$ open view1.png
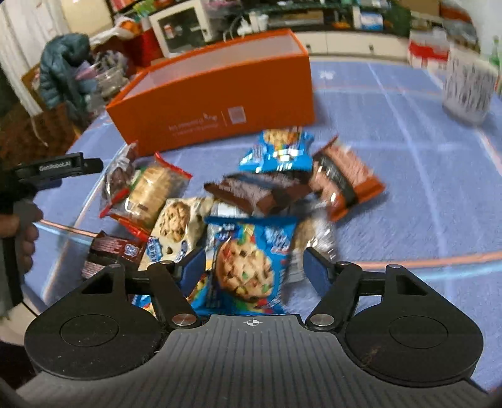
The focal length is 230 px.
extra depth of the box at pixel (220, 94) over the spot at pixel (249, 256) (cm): 10.3
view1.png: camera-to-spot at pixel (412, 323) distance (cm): 4.7
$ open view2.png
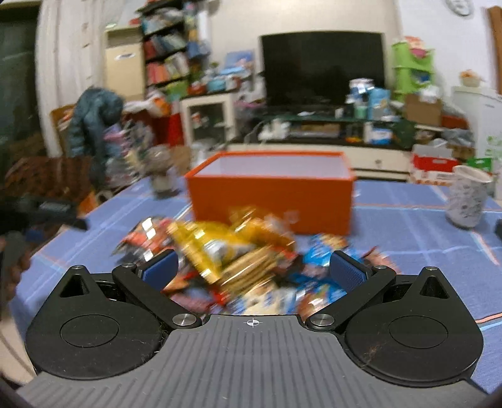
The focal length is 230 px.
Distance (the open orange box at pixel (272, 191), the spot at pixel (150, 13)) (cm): 269.5
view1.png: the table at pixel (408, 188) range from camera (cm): 20.7
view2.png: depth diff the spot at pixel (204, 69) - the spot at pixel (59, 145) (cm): 53.9
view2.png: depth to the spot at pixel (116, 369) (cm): 3.4
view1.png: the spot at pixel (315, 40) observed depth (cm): 118.6
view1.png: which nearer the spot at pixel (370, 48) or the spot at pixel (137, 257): spot at pixel (137, 257)
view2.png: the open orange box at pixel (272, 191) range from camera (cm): 35.3
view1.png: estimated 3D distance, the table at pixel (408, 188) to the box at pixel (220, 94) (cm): 24.1
